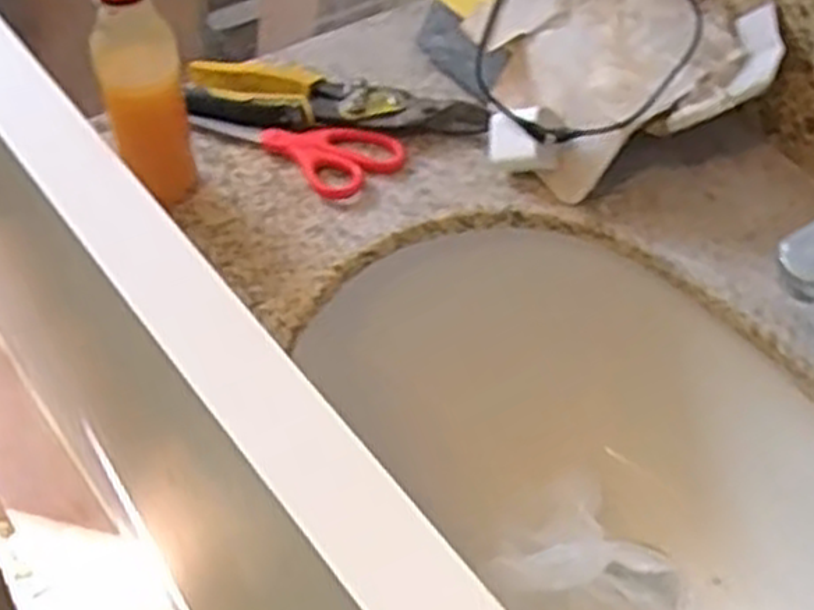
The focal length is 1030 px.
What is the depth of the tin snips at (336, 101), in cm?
77.4
